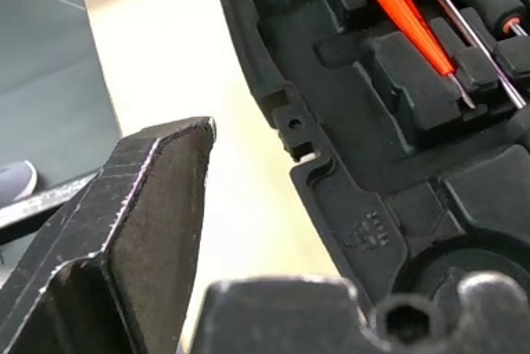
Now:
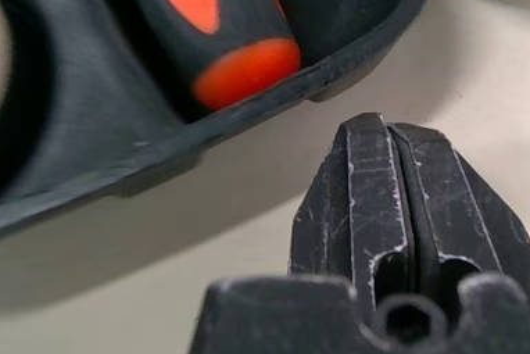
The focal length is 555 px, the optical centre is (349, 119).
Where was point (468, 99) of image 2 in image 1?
out of view
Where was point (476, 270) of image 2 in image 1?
on the gripper
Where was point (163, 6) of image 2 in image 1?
out of view
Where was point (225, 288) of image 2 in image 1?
on the gripper
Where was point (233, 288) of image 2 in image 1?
on the gripper
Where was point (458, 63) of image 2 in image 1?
out of view
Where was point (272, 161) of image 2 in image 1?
out of view
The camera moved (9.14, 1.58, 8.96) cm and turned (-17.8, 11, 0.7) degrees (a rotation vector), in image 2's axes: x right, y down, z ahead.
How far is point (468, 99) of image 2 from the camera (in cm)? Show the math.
In image 1: out of view, so can't triangulate
Depth ≈ 12.9 cm
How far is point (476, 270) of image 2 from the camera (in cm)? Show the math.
In image 1: it moves with the camera, so can't triangulate
Depth ≈ 6.2 cm
